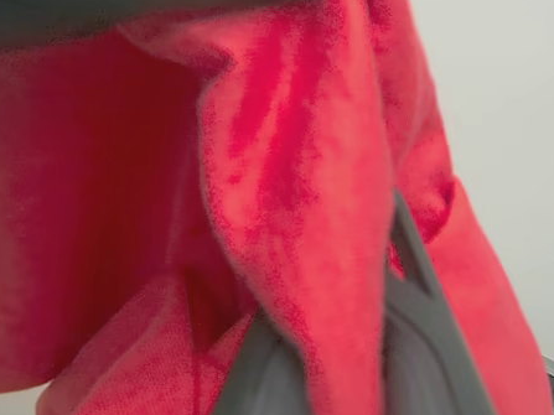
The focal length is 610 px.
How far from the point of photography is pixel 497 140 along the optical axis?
1.882 feet

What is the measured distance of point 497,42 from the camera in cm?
53.0

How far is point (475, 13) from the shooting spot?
53.1 cm

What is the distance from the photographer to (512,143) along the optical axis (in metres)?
0.565

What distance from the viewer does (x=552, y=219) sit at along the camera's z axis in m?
0.576

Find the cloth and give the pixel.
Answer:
(66, 200)

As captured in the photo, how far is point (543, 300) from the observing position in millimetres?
623
